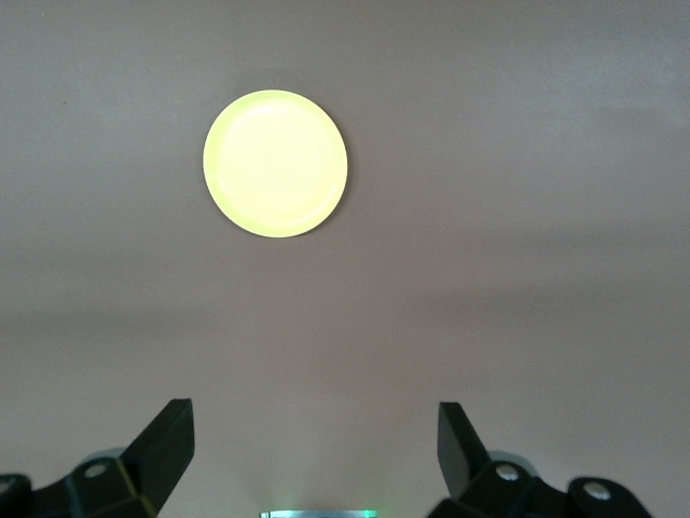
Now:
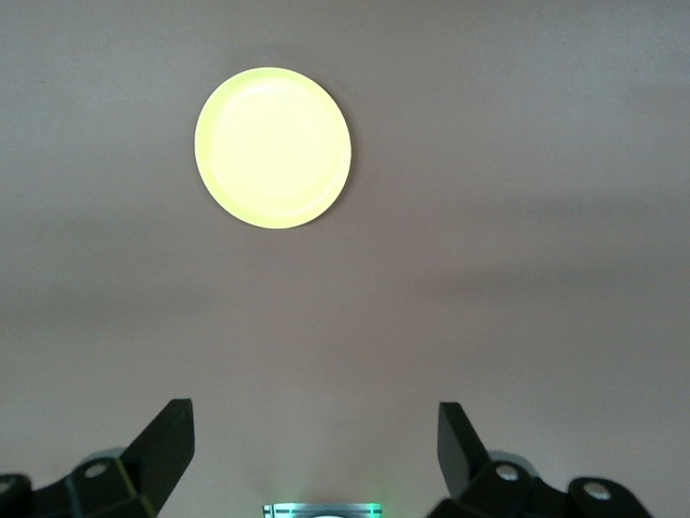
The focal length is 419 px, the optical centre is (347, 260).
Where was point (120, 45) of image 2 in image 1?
[137, 70]
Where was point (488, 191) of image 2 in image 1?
[474, 203]
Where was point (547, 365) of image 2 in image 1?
[534, 369]
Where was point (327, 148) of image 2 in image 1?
[325, 163]
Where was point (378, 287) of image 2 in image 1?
[373, 294]
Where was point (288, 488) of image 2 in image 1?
[285, 495]
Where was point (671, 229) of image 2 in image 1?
[644, 239]
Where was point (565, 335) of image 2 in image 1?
[550, 340]
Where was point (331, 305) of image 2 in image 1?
[328, 312]
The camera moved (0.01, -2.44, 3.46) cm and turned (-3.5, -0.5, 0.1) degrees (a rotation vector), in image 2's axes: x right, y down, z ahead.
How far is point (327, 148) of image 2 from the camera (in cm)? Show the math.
Same point in image 1: (325, 163)
Lens distortion: small
Without the rotation = (325, 163) rotated by (3.5, 0.5, -0.1) degrees = (328, 136)
Parallax in y = 136 − 148 = -12 px
Pixels from centre = 136 − 260 = -124 px
Depth = (focal length × move down − pixels from centre × move ahead) / parallax = (419 × (-2.44) − (-124) × 3.46) / (-12) = (-1022.36 − (-429.04)) / (-12) = -593.32 / (-12) = 49.4 cm
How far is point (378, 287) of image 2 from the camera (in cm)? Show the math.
Same point in image 1: (373, 294)
Lens distortion: small
Without the rotation = (373, 294) rotated by (3.5, 0.5, -0.1) degrees = (377, 268)
Parallax in y = 268 − 287 = -19 px
Pixels from centre = 268 − 260 = 8 px
Depth = (focal length × move down − pixels from centre × move ahead) / parallax = (419 × (-2.44) − 8 × 3.46) / (-19) = (-1022.36 − 27.68) / (-19) = -1050.04 / (-19) = 55.3 cm
